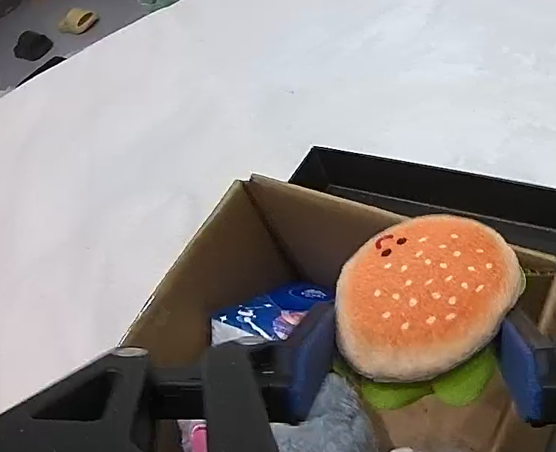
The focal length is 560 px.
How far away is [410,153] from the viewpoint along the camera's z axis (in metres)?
0.383

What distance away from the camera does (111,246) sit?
17.13 inches

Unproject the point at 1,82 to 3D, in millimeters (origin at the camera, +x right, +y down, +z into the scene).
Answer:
(-1103, -512, 1951)

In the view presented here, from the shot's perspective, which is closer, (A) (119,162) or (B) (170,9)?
(A) (119,162)

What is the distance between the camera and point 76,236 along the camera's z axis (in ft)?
1.512

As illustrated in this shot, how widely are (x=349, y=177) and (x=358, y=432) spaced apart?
18.9cm

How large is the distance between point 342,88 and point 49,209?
0.962 ft

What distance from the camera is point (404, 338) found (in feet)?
0.387

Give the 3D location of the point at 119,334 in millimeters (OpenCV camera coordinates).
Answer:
(-112, 74, 375)

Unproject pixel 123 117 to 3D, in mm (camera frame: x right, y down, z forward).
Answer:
(-162, -106, 557)

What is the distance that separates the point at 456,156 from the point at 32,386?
34.5 centimetres

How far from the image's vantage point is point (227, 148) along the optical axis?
0.461m

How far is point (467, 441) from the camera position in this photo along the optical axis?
8.48 inches

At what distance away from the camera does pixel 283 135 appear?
1.461ft

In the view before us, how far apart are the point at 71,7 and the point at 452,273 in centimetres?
245.1

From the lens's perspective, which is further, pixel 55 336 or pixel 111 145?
pixel 111 145

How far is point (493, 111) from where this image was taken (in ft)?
1.243

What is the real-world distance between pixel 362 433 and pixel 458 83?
0.964 ft

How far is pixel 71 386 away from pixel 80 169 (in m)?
0.472

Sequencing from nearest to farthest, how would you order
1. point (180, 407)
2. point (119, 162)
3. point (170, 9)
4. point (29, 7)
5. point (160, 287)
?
point (180, 407) → point (160, 287) → point (119, 162) → point (170, 9) → point (29, 7)

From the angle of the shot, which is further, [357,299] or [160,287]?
[160,287]

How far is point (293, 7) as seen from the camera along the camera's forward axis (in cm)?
57.9

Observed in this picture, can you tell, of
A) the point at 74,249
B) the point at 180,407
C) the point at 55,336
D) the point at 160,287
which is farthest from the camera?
the point at 74,249
